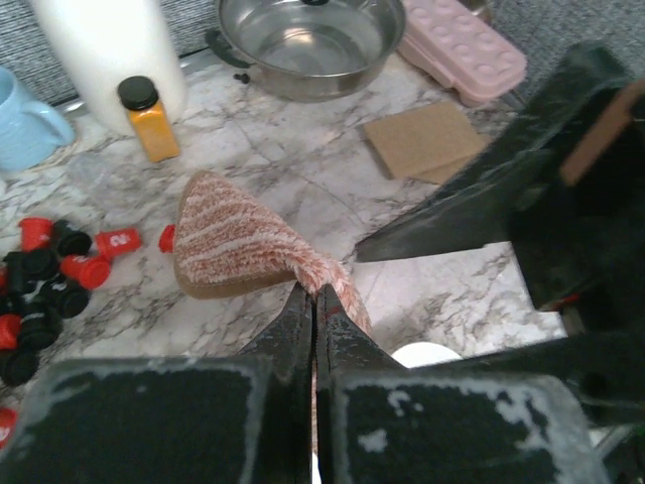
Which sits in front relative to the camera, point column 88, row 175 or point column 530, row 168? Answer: point column 530, row 168
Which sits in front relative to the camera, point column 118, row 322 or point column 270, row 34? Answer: point column 118, row 322
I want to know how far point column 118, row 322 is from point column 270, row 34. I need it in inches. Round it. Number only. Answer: 19
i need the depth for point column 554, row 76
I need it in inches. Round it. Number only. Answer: 5
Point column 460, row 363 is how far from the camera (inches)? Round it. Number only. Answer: 6
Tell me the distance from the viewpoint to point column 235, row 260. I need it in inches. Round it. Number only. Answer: 6
